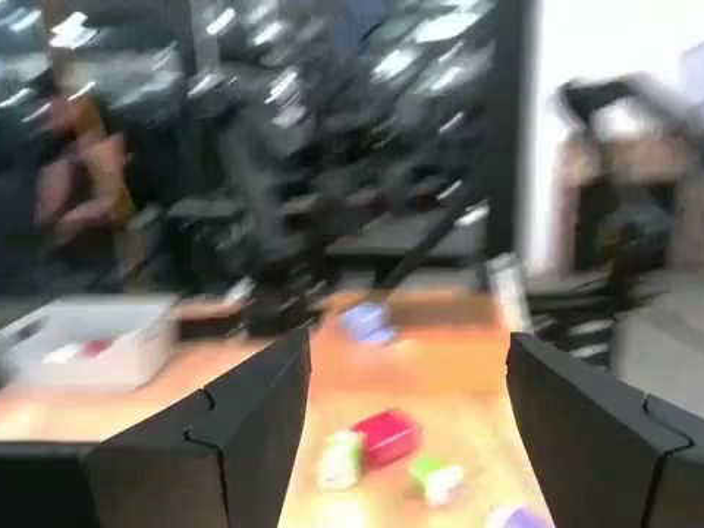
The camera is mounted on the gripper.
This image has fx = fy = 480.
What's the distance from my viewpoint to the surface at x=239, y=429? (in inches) ~2.5 in
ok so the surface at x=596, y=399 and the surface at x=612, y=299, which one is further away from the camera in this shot The surface at x=612, y=299
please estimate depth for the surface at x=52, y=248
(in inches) ~92.5 in
